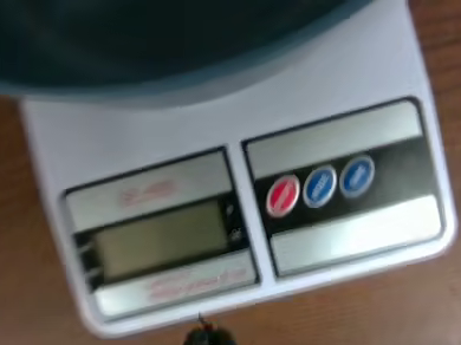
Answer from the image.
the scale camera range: 149 millimeters
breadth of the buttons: 12 millimeters
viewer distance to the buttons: 147 millimeters
